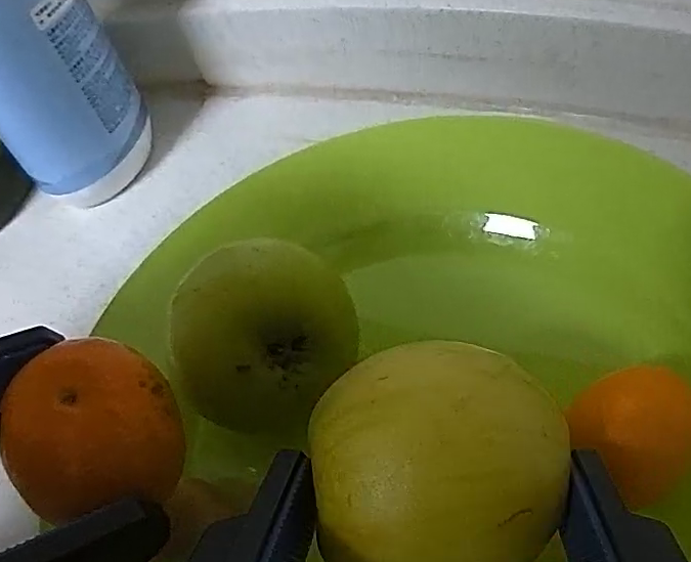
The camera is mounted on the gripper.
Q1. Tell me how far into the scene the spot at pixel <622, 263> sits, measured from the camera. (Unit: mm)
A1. The spot at pixel <622, 263> sits about 164 mm away.

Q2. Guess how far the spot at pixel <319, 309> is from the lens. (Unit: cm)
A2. The spot at pixel <319, 309> sits about 14.8 cm away.

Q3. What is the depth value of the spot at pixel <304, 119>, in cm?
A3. It's 25.6 cm away.

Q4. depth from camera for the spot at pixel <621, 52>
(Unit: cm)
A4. That's 18.8 cm.

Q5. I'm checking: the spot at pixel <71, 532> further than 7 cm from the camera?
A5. yep

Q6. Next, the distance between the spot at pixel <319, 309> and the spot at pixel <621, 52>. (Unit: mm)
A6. Roughly 134 mm in a straight line.

